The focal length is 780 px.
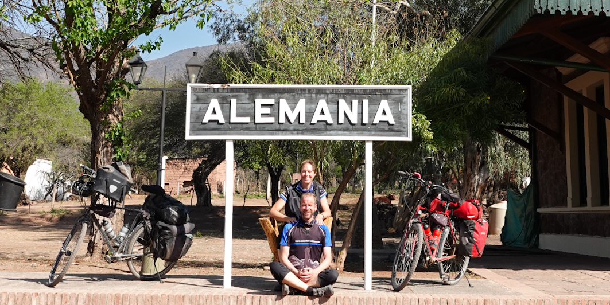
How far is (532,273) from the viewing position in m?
10.00

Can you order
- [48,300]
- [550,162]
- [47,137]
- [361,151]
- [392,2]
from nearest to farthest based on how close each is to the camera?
[48,300]
[361,151]
[550,162]
[392,2]
[47,137]

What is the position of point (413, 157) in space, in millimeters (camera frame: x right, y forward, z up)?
(2780, 19790, -122)

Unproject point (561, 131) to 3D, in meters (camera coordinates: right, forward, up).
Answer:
(4.94, 14.71, 0.41)

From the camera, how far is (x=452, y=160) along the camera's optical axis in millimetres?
23028

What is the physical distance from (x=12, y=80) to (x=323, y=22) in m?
6.89

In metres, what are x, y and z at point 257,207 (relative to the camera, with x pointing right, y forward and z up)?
(-2.22, 37.56, -2.63)

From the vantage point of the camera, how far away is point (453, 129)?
34.8 ft

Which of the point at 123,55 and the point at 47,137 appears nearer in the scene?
the point at 123,55

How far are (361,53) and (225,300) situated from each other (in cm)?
540

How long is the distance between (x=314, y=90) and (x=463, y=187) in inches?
640

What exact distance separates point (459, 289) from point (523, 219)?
10281 millimetres

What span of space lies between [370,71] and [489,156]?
531 inches

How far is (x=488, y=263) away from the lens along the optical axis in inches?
467

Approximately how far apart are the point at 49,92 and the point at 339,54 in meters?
35.6

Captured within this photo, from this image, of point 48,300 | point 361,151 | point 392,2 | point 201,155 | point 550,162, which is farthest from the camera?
point 201,155

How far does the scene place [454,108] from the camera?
10.7 meters

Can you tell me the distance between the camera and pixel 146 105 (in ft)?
141

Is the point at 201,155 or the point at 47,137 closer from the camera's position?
the point at 201,155

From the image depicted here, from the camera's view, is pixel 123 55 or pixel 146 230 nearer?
pixel 146 230

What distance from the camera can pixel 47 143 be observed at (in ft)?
141

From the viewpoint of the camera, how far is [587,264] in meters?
11.3

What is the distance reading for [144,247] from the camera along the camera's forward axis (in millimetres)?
8505
